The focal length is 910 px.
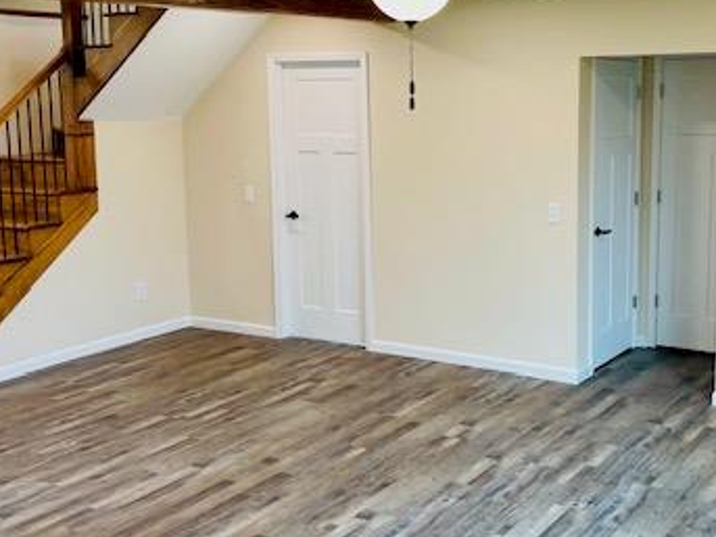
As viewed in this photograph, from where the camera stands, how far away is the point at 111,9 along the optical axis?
6523 mm

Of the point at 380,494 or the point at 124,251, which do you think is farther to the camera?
the point at 124,251

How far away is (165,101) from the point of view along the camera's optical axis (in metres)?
6.88

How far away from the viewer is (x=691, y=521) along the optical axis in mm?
3924

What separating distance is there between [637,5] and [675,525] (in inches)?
115

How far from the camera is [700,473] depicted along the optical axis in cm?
440

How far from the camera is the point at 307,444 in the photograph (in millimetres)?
4976

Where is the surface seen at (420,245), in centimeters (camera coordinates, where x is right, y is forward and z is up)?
(43, 625, 16)

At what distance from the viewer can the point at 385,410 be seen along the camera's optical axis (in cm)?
543

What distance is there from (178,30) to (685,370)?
13.3ft

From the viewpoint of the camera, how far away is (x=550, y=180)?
562 cm

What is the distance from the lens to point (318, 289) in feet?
22.7

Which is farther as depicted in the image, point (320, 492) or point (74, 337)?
point (74, 337)

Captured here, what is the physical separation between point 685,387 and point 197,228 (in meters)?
3.88

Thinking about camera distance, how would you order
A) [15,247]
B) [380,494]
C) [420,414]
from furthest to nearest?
[15,247], [420,414], [380,494]

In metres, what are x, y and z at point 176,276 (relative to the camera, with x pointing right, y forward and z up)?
(-1.42, 7.37, -0.06)

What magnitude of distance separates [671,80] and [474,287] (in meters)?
2.00

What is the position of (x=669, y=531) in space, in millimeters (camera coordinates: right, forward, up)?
(1325, 3850, -1119)

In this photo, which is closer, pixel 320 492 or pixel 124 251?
pixel 320 492

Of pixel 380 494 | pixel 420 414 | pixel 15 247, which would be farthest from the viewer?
pixel 15 247

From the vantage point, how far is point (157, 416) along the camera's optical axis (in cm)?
548

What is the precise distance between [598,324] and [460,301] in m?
0.93

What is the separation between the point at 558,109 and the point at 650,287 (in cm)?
172
